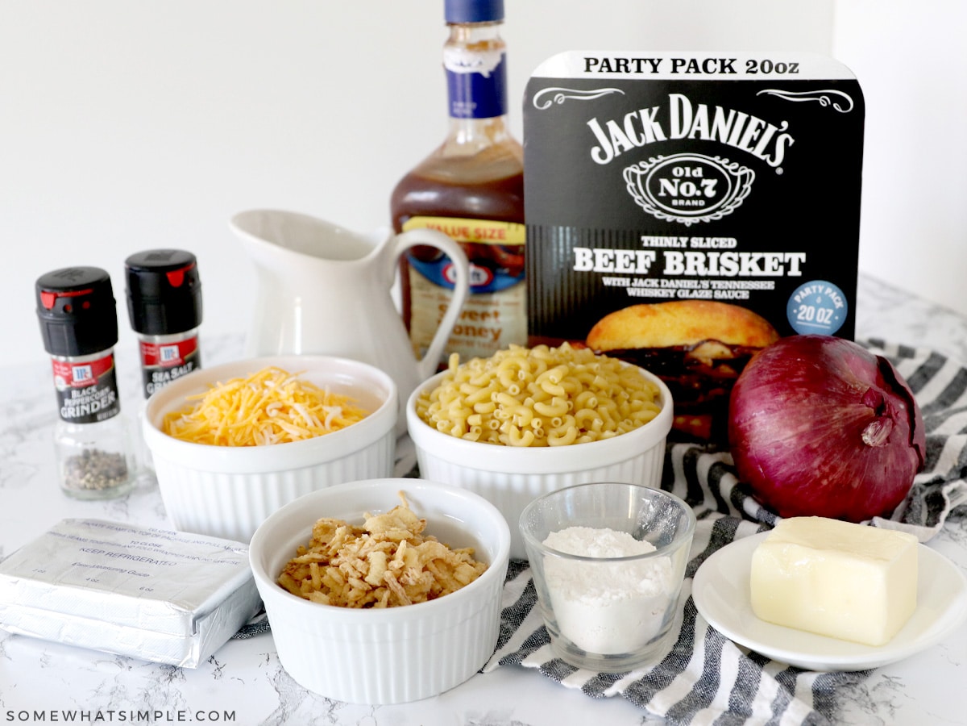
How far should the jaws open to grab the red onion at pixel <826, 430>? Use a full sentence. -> To fit around the red onion at pixel <826, 430>, the fingers should spread 10.0 cm.
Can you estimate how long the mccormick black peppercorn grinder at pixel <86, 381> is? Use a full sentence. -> At full length, the mccormick black peppercorn grinder at pixel <86, 381> measures close to 12.3 cm.
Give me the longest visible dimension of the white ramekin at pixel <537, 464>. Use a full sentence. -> Measured end to end, the white ramekin at pixel <537, 464> is approximately 12.1 cm.
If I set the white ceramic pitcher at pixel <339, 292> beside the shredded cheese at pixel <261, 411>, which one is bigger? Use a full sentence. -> If the white ceramic pitcher at pixel <339, 292> and the shredded cheese at pixel <261, 411> were placed side by side, the bigger would be the white ceramic pitcher.
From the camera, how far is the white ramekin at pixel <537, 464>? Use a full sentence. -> From where the picture was taken, the white ramekin at pixel <537, 464> is about 79.0 cm away.
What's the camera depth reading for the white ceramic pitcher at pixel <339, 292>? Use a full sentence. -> The depth at the white ceramic pitcher at pixel <339, 292> is 90.3 cm.
